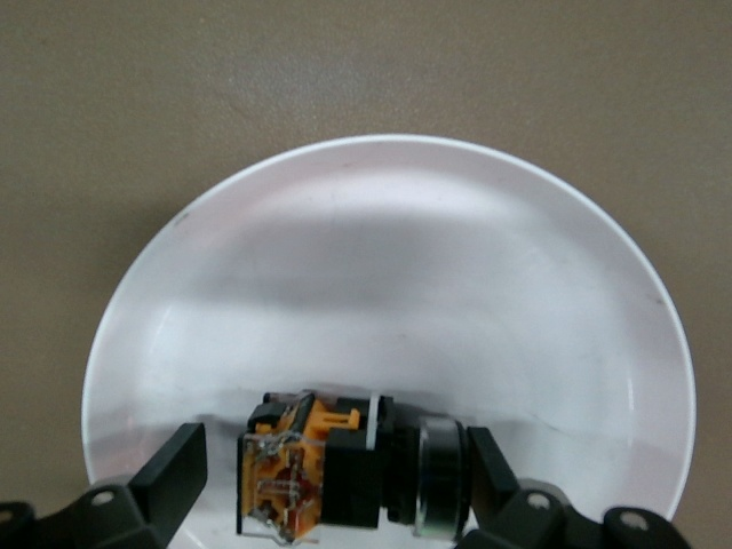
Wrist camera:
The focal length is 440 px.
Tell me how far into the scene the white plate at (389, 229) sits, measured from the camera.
Its depth is about 5.4 in.
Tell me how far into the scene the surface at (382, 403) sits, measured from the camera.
Its depth is about 5.6 in.
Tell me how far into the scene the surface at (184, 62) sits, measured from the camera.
Its depth is about 5.1 in.
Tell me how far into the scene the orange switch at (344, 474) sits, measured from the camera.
Its depth is about 4.8 in.
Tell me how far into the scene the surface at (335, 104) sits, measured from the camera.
Its depth is about 5.2 in.
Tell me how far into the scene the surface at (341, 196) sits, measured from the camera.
Its depth is about 5.2 in.
